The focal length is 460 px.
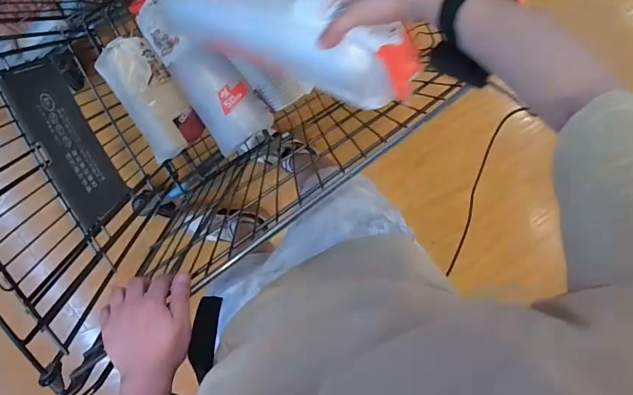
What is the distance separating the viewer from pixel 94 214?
0.615 meters

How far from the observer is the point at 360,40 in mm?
489

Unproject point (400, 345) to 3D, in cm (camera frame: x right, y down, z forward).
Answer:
(5.6, 9.6, 28.2)

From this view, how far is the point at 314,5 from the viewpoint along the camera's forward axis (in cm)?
50.0

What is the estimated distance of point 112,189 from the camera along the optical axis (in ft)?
2.227

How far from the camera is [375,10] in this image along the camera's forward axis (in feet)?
1.558

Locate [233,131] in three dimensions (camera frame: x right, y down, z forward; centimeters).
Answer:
(-15.8, -12.6, 85.1)

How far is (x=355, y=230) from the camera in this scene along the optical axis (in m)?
0.621

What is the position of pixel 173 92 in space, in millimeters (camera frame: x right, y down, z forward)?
(-267, -196, 808)

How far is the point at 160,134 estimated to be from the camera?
81.1 cm

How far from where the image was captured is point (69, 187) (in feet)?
1.912

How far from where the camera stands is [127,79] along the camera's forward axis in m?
0.764
